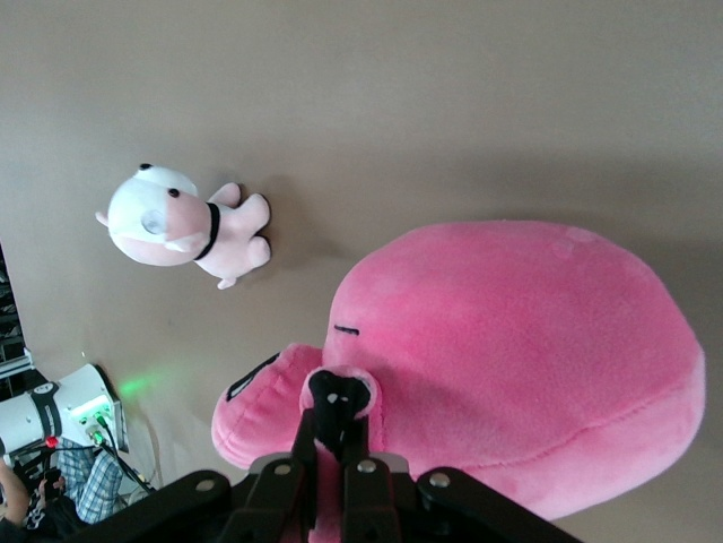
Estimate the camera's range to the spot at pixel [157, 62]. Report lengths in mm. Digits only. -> 639
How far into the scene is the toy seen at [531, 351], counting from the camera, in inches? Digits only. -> 6.4
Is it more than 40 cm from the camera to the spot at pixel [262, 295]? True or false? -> True
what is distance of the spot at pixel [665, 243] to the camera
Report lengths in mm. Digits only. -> 308
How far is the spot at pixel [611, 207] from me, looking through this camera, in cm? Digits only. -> 32.4
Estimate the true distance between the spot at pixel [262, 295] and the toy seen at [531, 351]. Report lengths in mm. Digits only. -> 495
